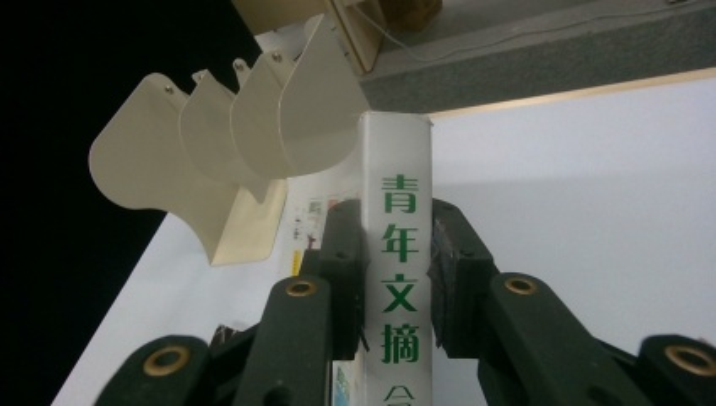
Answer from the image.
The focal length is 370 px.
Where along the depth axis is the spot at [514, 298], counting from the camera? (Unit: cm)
7.0 centimetres.
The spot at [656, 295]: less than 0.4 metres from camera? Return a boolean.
true
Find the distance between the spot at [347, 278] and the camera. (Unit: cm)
Maybe 8.0 centimetres.
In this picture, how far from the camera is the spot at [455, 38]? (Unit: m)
Close to 1.673 metres.
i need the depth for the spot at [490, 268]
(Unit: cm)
It's roughly 7.9 centimetres from the lens.
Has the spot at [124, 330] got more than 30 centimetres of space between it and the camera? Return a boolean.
true
